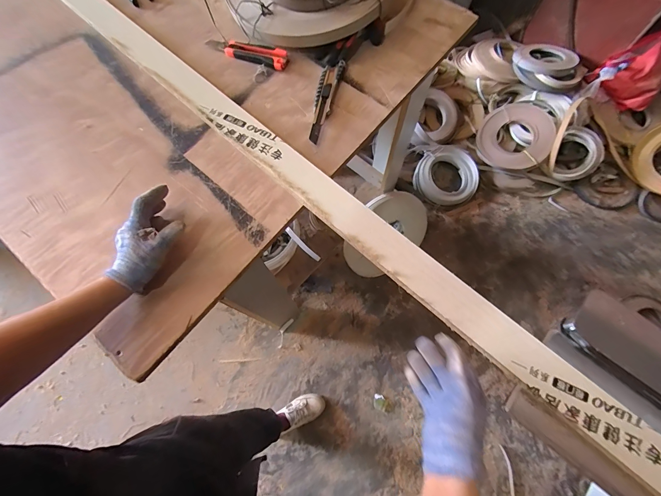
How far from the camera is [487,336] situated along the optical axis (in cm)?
41.1

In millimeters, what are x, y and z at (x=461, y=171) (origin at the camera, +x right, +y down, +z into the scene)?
(636, -370, 1500)

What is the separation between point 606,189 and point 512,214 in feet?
1.670

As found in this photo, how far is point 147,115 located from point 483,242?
4.432 feet

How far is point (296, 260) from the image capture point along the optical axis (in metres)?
1.126

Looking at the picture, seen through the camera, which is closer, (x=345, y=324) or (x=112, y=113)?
(x=112, y=113)

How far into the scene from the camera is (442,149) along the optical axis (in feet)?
4.859

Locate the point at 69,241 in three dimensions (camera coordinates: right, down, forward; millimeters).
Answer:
(-400, -9, 477)

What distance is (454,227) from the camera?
1.447 metres

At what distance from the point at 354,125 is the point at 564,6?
179.9 centimetres

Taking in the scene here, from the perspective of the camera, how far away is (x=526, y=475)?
1110 millimetres

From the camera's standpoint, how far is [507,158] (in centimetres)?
152.2

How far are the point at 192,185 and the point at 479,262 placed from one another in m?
1.304

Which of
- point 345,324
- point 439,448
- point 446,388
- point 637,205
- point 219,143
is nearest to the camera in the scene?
point 439,448

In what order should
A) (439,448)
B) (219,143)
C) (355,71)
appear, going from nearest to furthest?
(439,448)
(219,143)
(355,71)

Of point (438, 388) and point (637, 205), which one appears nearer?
point (438, 388)

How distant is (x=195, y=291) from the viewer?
1.444 ft

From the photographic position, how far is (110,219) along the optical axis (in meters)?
0.474

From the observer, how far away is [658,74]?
4.683 ft

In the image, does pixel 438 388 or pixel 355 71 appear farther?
pixel 355 71

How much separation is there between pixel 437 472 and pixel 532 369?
19.0 cm

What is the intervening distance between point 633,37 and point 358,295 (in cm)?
174.2

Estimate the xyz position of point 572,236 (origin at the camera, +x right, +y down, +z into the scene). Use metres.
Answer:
(1.105, -0.054, 1.414)
